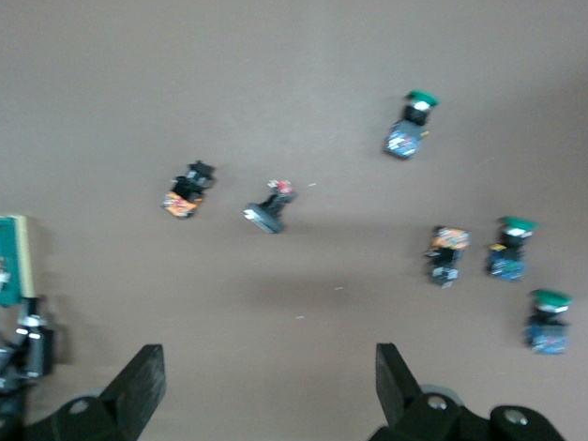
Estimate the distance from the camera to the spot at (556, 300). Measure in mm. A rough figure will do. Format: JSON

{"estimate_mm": 454}

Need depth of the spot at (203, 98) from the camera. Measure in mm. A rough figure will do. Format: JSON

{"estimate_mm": 469}

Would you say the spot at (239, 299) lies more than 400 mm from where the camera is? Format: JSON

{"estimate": true}

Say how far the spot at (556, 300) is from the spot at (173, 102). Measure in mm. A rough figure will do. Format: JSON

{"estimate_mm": 552}

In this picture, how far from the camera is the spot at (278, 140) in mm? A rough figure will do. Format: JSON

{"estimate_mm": 472}

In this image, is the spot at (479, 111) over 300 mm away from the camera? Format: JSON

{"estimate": true}

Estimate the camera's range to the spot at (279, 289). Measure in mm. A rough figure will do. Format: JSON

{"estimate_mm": 496}

